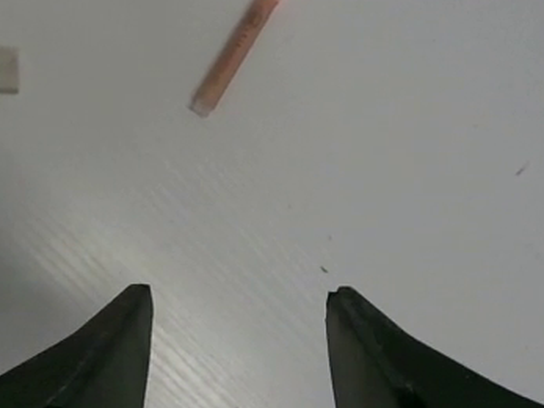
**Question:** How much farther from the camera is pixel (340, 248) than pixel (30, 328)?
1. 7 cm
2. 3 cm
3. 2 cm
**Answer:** 1.

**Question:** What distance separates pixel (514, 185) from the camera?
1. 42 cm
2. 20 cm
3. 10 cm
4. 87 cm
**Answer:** 1.

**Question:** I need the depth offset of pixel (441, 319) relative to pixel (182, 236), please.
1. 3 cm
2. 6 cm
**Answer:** 2.

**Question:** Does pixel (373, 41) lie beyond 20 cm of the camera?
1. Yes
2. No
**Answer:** 1.

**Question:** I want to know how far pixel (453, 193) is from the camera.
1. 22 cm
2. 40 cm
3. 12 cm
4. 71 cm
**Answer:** 2.

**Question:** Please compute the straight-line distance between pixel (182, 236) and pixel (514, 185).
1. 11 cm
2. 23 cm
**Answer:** 2.

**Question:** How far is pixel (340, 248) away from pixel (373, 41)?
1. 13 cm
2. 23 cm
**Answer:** 1.

